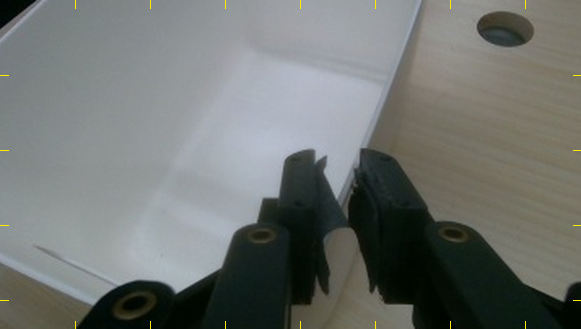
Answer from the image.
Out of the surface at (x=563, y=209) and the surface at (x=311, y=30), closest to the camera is the surface at (x=563, y=209).
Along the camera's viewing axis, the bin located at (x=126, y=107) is 257 millimetres out.
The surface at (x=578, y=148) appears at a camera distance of 252 millimetres.
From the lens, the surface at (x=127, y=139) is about 265 millimetres away.
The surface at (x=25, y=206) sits 216 millimetres from the camera.
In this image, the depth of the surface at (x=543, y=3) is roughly 327 millimetres.
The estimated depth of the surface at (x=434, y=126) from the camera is 281 millimetres.
